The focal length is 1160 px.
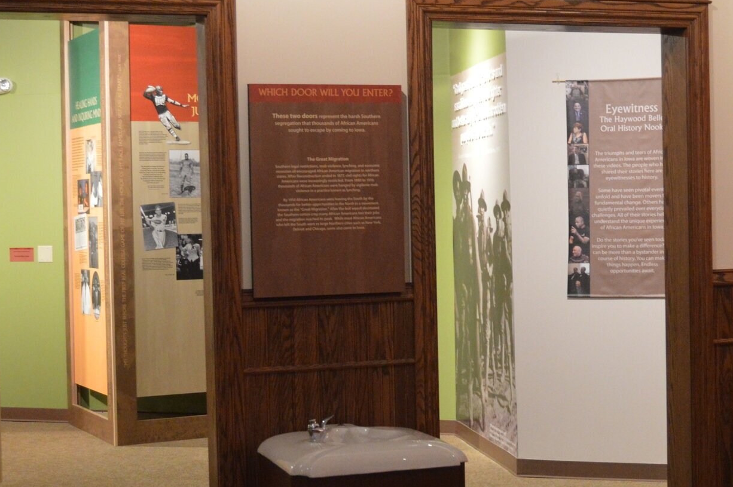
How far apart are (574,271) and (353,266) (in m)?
3.49

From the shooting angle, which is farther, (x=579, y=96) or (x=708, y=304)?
(x=579, y=96)

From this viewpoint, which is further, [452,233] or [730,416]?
[452,233]

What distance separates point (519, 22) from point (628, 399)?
11.9ft

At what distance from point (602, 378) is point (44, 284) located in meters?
5.01

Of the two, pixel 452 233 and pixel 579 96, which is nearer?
pixel 579 96

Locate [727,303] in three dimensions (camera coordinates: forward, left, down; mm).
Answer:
(4251, -1347, 225)

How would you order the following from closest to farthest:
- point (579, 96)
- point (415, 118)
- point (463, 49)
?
point (415, 118)
point (579, 96)
point (463, 49)

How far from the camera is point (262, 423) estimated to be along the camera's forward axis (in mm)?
3808

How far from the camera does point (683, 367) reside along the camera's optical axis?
167 inches

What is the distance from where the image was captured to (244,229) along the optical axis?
3.78 metres

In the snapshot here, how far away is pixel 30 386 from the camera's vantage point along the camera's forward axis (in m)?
9.83

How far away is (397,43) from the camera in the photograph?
389 centimetres

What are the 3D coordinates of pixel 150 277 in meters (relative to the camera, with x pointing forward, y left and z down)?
(8.83, 1.62, 0.26)

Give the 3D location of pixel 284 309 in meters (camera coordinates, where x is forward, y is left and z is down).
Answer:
(3.81, 0.26, 0.22)

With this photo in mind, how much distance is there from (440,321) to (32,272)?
3.54 metres

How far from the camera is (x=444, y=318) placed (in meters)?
8.63

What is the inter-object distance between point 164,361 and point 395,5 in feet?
18.0

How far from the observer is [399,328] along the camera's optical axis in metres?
3.91

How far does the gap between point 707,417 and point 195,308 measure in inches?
210

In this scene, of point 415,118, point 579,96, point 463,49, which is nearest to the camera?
point 415,118

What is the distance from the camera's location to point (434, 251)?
3.93 metres

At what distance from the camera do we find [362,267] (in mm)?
3837
